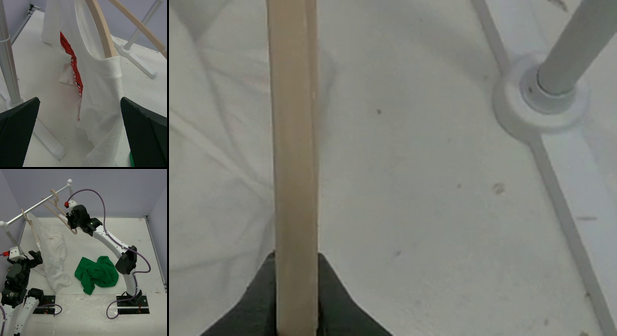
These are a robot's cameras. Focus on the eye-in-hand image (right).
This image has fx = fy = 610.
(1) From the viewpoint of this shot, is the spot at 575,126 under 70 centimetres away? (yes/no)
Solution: yes
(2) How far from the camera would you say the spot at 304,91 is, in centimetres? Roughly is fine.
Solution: 10 centimetres
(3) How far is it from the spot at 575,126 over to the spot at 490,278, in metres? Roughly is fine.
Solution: 0.12 metres
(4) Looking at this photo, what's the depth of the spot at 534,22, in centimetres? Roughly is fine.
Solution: 44 centimetres
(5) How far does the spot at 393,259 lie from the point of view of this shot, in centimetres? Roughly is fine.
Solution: 41 centimetres
